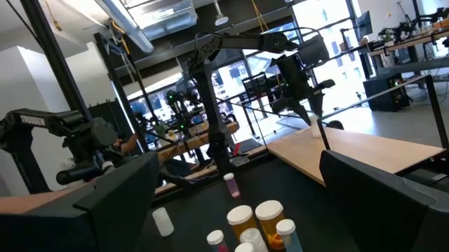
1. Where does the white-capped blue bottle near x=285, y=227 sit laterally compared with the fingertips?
Right 7.5 centimeters
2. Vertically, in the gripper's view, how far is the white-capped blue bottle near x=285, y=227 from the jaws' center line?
Down 18.9 centimeters
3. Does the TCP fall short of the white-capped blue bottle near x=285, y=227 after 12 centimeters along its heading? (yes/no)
Yes
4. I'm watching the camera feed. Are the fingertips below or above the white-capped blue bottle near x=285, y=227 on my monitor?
Above
